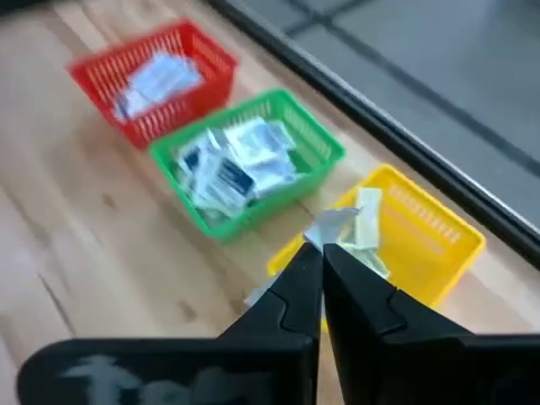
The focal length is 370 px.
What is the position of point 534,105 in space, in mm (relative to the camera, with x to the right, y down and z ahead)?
(1259, -462, 1640)

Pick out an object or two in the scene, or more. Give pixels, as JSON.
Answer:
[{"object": "small pale packet", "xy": [326, 228]}]

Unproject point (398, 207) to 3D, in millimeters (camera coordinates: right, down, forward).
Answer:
(124, 5, 344)

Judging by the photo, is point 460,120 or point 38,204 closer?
point 38,204

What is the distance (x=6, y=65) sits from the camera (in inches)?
19.04

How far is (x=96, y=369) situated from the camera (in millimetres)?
36

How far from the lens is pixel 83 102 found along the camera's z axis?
1.480 feet

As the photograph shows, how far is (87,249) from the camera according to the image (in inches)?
13.82

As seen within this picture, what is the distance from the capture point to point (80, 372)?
0.04 meters

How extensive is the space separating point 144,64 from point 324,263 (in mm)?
431

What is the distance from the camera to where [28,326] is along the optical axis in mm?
314

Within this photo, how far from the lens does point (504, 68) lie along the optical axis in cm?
177.8

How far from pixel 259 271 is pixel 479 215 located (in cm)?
23.2

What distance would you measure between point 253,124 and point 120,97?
16.3 centimetres

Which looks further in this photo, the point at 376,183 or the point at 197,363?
the point at 376,183

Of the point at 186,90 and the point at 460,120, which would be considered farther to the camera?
the point at 460,120

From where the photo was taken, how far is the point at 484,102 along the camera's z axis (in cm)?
164.1

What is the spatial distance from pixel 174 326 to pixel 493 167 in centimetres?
153.1
